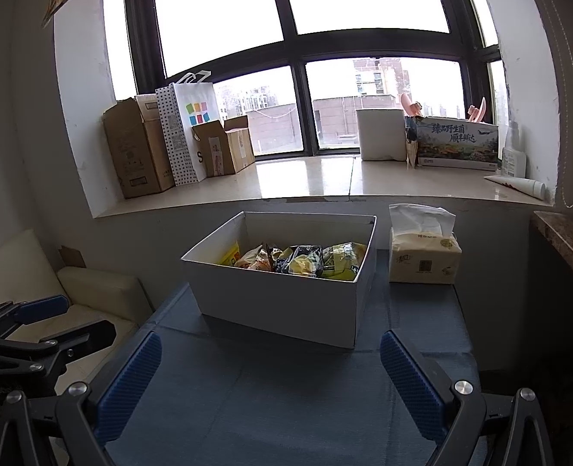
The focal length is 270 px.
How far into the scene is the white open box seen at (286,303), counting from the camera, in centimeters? 35.9 cm
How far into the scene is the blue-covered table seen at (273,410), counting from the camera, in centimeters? 27.4 cm
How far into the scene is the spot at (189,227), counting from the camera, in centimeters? 71.3 cm
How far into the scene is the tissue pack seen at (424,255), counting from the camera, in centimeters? 42.6 cm
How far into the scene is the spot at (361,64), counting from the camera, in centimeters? 89.4 cm
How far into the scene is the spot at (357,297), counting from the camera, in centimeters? 31.8 cm
